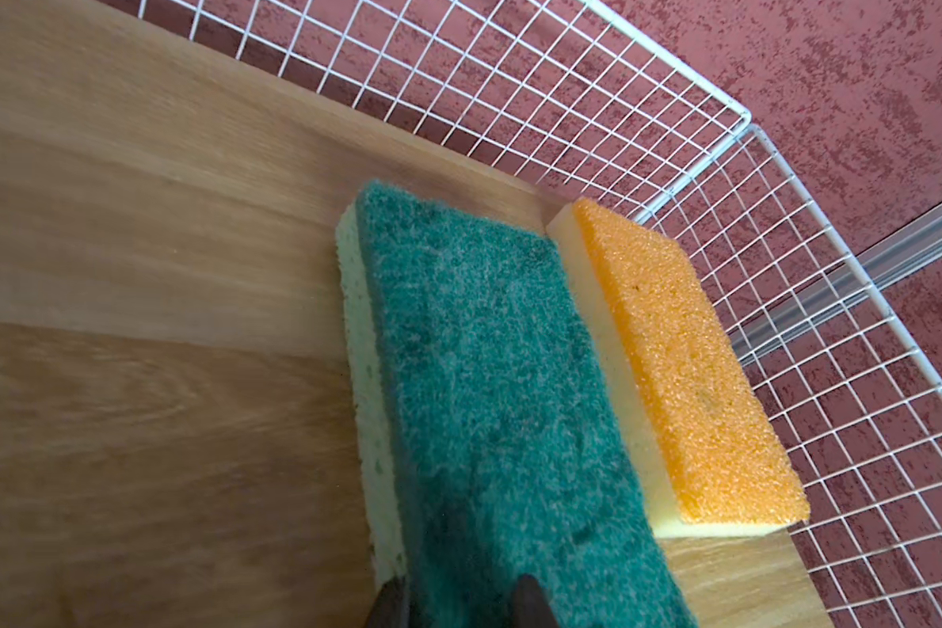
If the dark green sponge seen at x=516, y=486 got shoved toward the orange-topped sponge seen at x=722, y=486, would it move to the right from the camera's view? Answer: yes
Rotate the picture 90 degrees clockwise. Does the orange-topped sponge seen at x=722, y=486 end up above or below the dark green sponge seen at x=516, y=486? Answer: below
